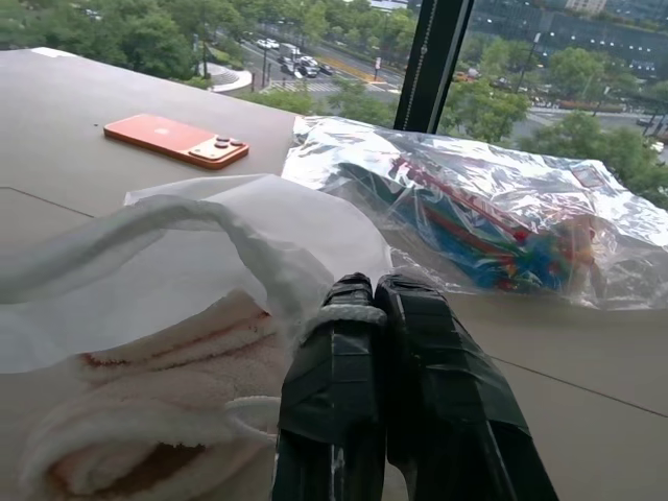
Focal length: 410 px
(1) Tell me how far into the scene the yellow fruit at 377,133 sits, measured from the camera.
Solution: not in view
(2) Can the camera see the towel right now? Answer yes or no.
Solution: yes
